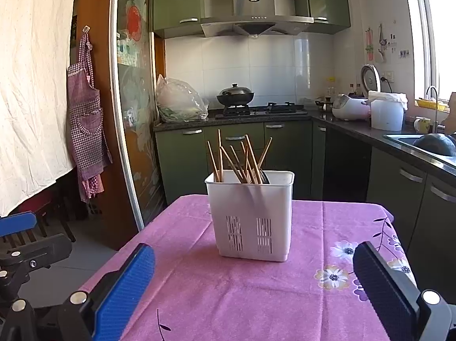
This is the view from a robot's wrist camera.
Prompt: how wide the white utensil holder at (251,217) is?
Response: The width across the white utensil holder at (251,217) works out to 0.14 m.

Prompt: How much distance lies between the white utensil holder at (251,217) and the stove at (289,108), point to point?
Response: A string stretched from the white utensil holder at (251,217) to the stove at (289,108) would measure 1.85 m.

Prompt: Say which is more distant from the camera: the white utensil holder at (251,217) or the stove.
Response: Given the white utensil holder at (251,217) and the stove, the farther one from the lens is the stove.

